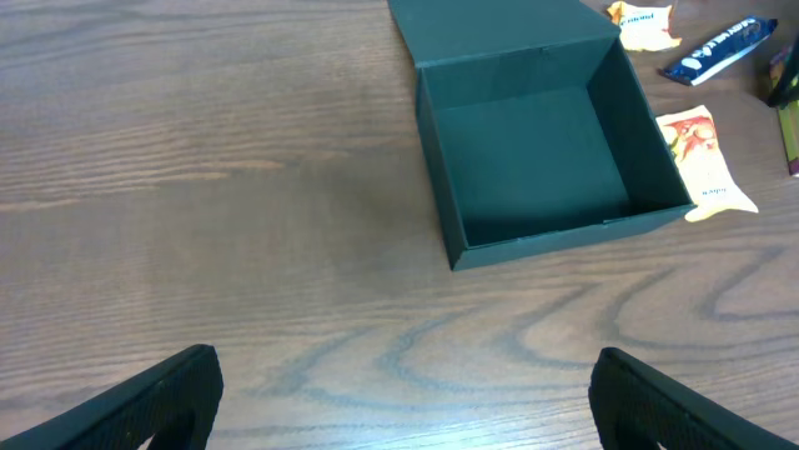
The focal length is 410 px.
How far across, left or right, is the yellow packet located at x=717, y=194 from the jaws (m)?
right 0.303 m
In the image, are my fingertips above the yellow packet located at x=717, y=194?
no
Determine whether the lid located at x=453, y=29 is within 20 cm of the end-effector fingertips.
no
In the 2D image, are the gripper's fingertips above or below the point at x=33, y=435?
above
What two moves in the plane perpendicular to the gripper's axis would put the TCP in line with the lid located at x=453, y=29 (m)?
right 0.051 m; up 0.070 m
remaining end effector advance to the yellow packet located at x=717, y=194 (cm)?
29.1 cm
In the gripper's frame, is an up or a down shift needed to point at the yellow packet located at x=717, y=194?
down
